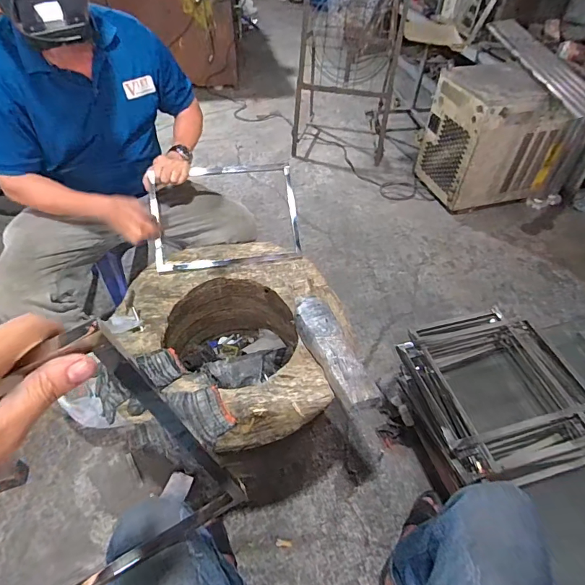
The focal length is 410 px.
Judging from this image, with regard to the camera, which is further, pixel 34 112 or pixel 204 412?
pixel 34 112

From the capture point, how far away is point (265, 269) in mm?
1034

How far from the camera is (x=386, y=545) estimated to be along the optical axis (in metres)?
0.954

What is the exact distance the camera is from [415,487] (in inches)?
41.15

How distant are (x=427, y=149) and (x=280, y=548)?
170.1cm

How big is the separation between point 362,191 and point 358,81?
0.539m

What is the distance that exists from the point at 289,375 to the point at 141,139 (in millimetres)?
713

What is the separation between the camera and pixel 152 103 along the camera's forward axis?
1.050m

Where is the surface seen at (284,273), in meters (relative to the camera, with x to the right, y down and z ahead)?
(-0.019, -0.049, 1.032)

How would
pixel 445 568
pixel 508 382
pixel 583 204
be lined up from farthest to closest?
pixel 583 204 > pixel 508 382 > pixel 445 568

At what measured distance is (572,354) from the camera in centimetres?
106.3

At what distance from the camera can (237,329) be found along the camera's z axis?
116.4 centimetres

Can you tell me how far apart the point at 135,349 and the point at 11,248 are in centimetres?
37.0

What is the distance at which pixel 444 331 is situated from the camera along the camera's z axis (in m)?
1.131

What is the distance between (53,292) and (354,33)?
1672 millimetres

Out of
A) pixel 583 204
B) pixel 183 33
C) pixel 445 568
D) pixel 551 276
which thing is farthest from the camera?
pixel 183 33

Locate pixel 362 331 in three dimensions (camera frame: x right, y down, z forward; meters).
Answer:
(0.242, 0.136, 1.401)

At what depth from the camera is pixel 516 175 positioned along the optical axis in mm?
1803

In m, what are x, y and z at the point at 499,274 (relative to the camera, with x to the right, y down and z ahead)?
(0.798, -0.071, 1.570)

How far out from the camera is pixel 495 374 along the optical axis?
1.031 m

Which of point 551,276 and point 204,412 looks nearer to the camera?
point 204,412

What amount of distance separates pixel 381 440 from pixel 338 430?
12.1cm

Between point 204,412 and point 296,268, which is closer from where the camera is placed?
point 204,412
